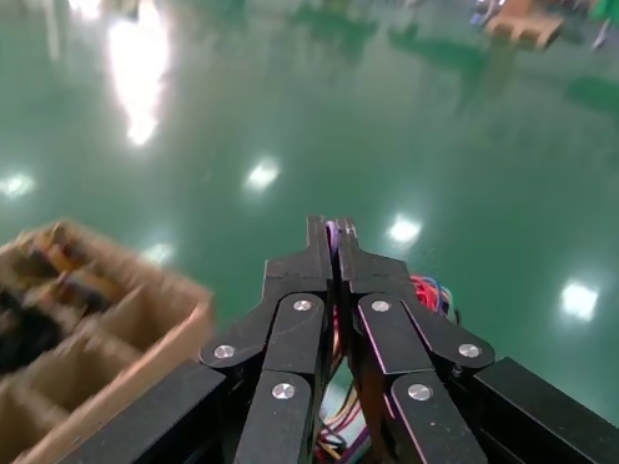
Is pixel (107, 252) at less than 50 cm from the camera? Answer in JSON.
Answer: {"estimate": false}
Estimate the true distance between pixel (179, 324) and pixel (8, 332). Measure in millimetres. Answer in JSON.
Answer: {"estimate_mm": 181}
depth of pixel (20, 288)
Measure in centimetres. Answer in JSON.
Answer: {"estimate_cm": 64.3}
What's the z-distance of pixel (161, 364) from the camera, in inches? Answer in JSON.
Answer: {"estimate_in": 21.9}
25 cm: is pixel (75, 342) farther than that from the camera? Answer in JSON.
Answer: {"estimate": true}
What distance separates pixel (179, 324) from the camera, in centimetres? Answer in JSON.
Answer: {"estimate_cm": 63.6}
